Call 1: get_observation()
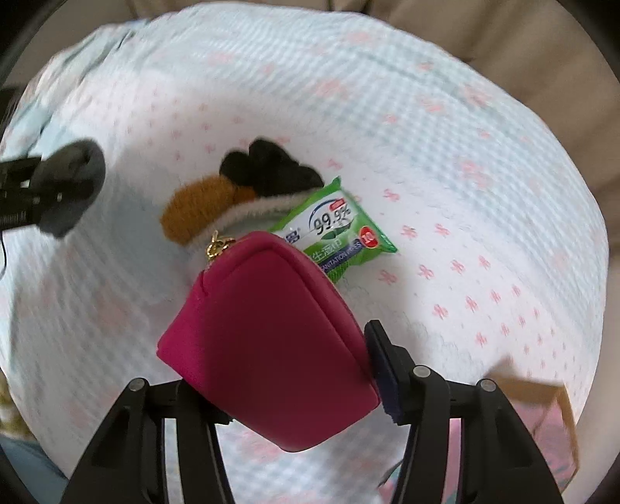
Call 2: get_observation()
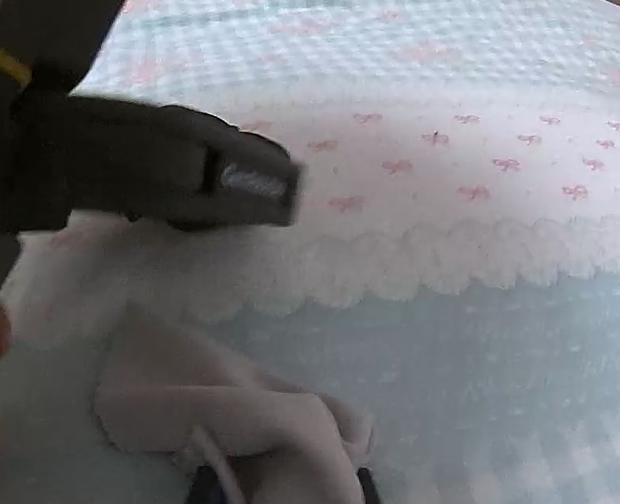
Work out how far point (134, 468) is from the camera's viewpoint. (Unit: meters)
about 0.107 m
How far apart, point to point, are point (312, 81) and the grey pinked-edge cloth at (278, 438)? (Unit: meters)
about 0.241 m
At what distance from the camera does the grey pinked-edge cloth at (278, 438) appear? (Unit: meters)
about 0.100 m
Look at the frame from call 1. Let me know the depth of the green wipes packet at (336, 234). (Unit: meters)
about 0.166 m
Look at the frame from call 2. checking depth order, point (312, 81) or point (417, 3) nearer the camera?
point (312, 81)
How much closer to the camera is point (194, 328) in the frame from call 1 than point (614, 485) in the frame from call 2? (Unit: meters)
0.032 m
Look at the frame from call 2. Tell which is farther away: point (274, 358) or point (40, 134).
point (274, 358)
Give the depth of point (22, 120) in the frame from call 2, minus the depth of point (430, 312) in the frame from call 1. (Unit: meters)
-0.124 m
